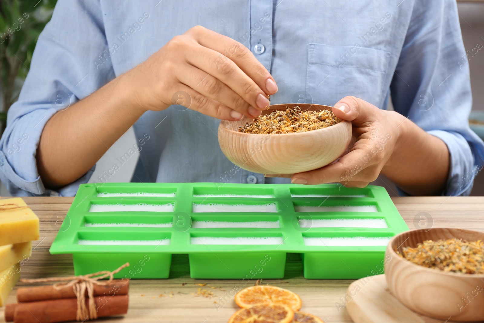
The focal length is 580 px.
How far is the wooden bowl near (x=284, y=145) from the white liquid soap in mold near (x=124, y=242) in inches? Leave out the unit.
Answer: 6
What depth would a depth sensor at the camera report for the green silicone soap mold near (x=229, y=248) in inches? Leave out the unit.
Answer: 17
Say the depth of the cinnamon stick near (x=69, y=291). (Unit: inches) Leave out the unit.
Answer: 16
Which sits further from the lens, the dried orange slice near (x=267, y=297) or point (x=361, y=193)?
Answer: point (x=361, y=193)
